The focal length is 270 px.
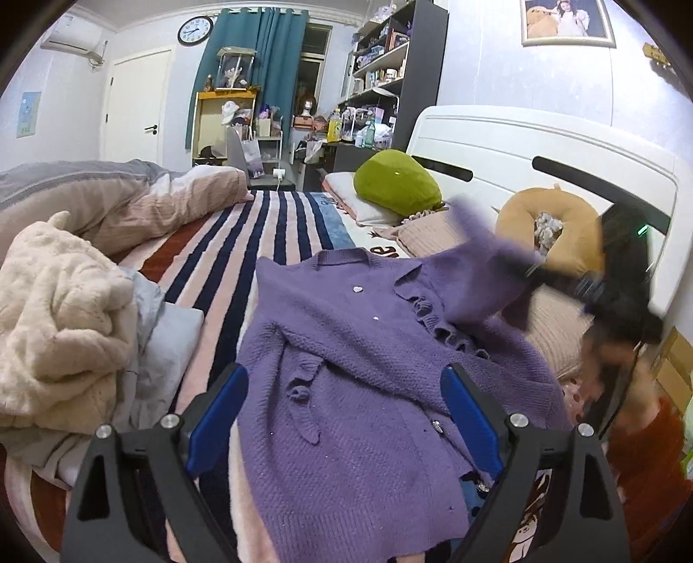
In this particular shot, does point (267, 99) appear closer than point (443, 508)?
No

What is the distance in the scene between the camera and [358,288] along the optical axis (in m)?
0.53

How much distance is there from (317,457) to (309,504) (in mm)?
53

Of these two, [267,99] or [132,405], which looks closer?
[132,405]

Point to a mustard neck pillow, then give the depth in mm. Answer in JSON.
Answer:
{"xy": [550, 225], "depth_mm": 571}

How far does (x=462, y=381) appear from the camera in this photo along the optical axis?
94 mm

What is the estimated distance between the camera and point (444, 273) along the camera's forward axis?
1.785ft

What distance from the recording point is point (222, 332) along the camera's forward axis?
377 millimetres

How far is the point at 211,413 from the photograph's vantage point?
0.08 meters

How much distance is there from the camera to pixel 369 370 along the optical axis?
316mm

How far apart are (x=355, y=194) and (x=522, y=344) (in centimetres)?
90.8

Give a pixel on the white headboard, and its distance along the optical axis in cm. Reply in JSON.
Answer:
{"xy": [541, 147], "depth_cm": 63.0}

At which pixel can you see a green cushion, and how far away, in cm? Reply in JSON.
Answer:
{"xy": [396, 182], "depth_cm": 87.4}

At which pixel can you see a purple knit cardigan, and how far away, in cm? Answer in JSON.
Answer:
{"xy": [359, 376], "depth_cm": 31.5}

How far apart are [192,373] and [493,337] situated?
0.45m

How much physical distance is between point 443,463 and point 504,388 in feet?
0.48

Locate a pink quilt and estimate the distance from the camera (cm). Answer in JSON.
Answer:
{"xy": [143, 203], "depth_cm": 54.7}

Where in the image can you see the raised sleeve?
[481,264]

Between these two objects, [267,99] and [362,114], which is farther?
[267,99]

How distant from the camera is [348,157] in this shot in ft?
4.65

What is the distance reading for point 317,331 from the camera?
0.35 m

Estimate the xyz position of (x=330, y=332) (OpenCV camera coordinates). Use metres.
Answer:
(-0.020, 0.053, 0.351)

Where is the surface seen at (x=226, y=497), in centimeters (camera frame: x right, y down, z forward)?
(-11.2, 19.2, 17.5)
